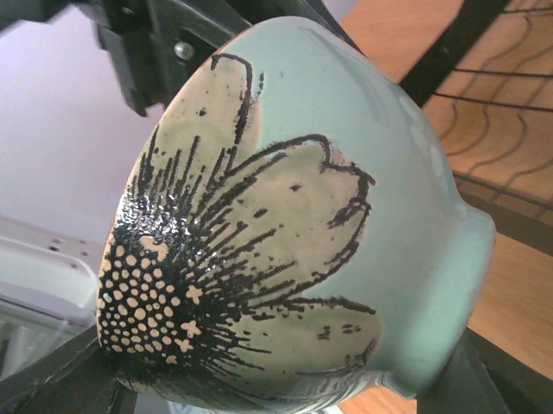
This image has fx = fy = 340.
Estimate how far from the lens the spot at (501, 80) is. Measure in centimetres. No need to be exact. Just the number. 36
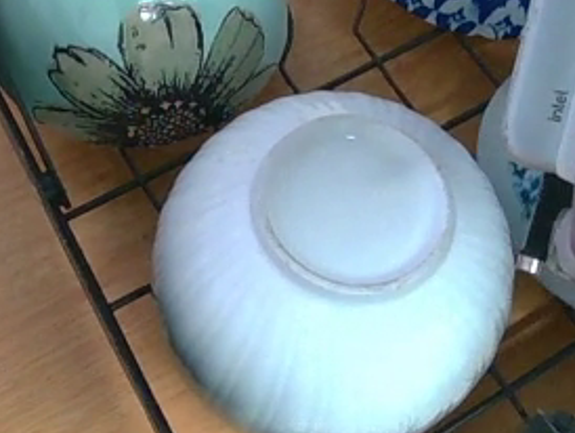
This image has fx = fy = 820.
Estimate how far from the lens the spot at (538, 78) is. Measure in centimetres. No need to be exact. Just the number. 15
